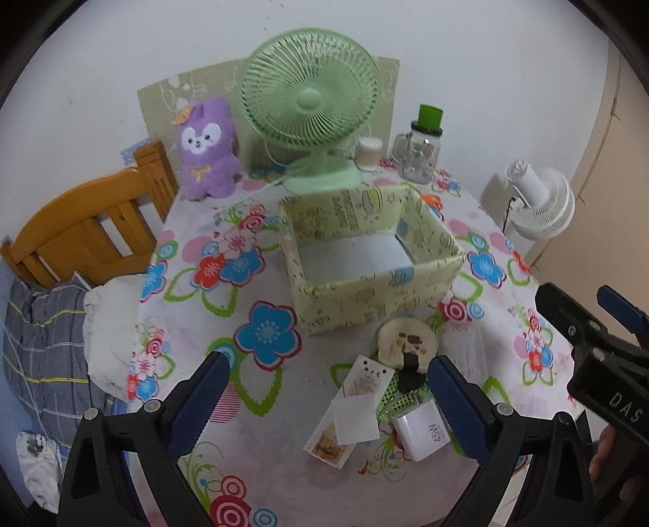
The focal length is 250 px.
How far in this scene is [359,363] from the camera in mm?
256

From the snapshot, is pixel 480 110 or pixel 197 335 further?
pixel 480 110

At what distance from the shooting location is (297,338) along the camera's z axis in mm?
299

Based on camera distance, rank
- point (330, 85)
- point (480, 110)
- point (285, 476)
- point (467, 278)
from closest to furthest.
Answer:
point (285, 476) → point (330, 85) → point (467, 278) → point (480, 110)

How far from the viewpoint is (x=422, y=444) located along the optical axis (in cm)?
19.8

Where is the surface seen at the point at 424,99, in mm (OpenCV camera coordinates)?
(249, -472, 476)

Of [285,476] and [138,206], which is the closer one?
[285,476]

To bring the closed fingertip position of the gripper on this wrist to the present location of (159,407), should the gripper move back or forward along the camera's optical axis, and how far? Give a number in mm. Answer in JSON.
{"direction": "back", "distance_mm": 67}

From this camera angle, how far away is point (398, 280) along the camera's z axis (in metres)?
0.241

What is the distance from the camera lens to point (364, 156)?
521mm

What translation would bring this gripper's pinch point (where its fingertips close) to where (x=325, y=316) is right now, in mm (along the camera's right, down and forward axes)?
(-2, 1, 133)

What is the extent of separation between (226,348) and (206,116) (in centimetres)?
45.1

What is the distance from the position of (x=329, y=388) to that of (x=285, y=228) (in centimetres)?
18.6

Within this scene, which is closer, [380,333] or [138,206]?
[380,333]

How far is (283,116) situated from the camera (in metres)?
0.305

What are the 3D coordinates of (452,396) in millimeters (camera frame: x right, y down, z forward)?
(51, 47, 86)

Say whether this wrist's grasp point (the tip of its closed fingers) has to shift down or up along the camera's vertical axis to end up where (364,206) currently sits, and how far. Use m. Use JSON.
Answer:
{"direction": "up", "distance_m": 0.145}

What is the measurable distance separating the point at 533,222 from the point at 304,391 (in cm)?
83.6

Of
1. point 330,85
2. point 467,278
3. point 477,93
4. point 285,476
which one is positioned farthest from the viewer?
point 477,93

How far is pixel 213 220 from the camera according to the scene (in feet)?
1.424

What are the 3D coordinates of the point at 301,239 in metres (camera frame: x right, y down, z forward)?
(-0.038, -0.065, 0.361)

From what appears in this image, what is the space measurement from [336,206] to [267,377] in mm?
240

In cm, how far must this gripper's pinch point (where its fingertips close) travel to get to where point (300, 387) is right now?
15.9

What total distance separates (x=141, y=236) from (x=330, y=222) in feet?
1.945

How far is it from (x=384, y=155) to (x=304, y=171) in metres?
0.257

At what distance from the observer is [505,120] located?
51.7 cm

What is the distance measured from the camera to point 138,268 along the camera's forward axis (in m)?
0.640
